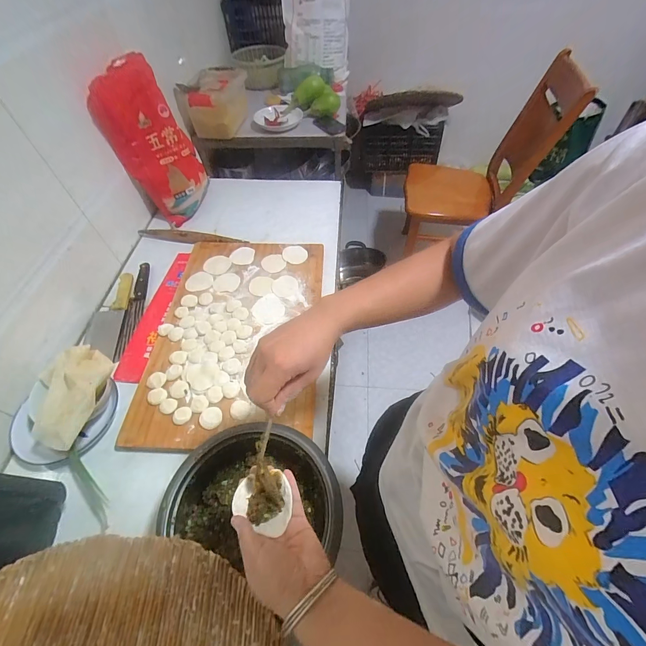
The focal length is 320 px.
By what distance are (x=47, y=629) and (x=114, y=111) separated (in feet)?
3.413

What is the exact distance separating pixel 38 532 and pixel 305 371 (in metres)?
0.542

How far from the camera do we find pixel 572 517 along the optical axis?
0.177m

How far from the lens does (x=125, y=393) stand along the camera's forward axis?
2.281 ft

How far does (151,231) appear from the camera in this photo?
3.340 feet

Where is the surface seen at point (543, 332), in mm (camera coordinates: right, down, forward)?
(153, 7, 225)

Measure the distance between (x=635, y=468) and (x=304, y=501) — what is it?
45.8cm

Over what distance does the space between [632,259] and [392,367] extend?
4.278 feet

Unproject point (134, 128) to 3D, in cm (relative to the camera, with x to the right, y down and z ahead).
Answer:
(-51.8, -53.7, 89.4)

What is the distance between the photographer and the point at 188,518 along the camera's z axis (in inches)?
19.85

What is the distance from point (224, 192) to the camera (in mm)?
1140

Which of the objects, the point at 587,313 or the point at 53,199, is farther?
the point at 53,199

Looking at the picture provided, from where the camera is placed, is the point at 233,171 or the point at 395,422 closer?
the point at 395,422

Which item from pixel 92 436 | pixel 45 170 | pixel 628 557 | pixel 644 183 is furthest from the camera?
pixel 45 170

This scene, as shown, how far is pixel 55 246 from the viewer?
755 millimetres

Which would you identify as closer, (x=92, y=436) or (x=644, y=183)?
(x=644, y=183)

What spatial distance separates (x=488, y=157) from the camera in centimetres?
223.1

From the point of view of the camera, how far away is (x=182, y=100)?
1.210 meters

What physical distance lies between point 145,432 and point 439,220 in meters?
1.476

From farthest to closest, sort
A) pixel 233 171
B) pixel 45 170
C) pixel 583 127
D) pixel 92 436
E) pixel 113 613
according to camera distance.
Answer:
1. pixel 583 127
2. pixel 233 171
3. pixel 45 170
4. pixel 92 436
5. pixel 113 613

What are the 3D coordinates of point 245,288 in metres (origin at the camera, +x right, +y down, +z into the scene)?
(-0.202, -0.089, 0.841)

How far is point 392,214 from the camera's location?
2085 mm

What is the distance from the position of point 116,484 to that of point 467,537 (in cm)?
59.5
